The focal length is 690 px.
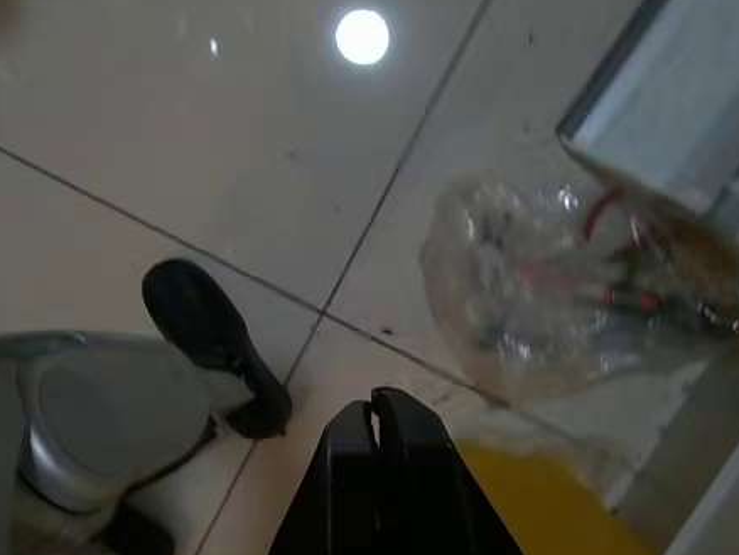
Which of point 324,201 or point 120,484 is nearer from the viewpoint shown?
point 120,484

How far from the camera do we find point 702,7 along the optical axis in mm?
618

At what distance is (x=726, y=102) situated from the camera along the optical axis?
2.058ft

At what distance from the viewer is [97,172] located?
61.2 cm

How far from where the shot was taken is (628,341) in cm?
60.0

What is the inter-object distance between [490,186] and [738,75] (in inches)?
9.27

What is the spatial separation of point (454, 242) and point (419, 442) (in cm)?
55.0

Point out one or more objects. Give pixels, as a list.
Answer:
- clear plastic bag (572, 279)

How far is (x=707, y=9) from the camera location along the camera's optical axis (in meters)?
0.619

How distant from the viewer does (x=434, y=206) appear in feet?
2.070

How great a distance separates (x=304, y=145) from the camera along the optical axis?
0.622 meters

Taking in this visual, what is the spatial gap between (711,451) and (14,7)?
72.9 centimetres

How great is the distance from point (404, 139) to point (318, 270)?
0.144 metres

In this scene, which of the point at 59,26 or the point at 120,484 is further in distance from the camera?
the point at 59,26

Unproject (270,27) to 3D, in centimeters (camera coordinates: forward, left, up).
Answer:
(60.6, 8.9, 22.2)

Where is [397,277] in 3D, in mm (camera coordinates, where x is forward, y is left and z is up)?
(640, -25, 0)

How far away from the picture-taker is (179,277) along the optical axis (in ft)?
1.973
